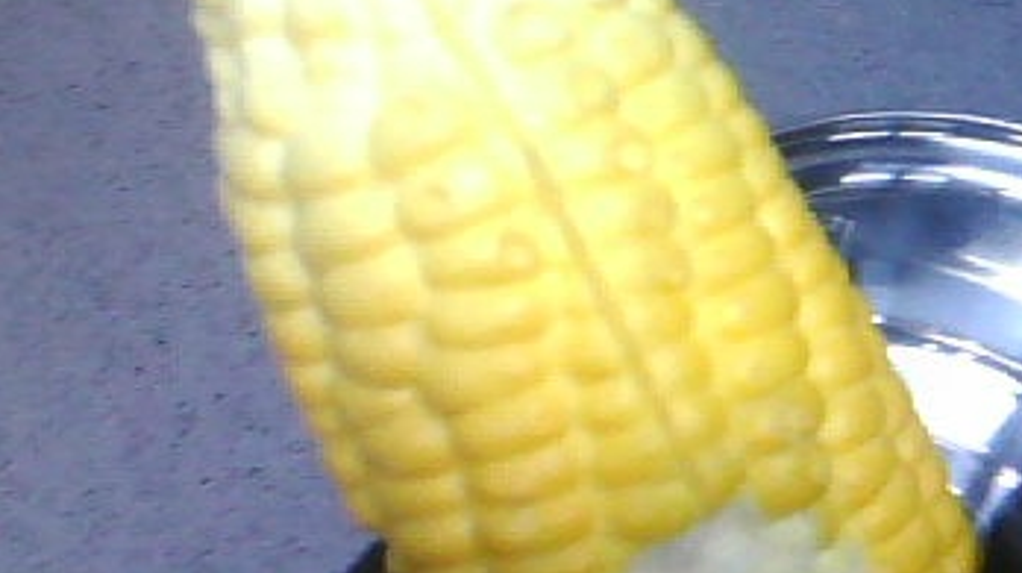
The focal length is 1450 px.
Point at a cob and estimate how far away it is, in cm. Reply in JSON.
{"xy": [580, 348], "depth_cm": 9.6}
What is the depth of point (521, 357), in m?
0.095
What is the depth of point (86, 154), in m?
0.528
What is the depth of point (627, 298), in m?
0.096
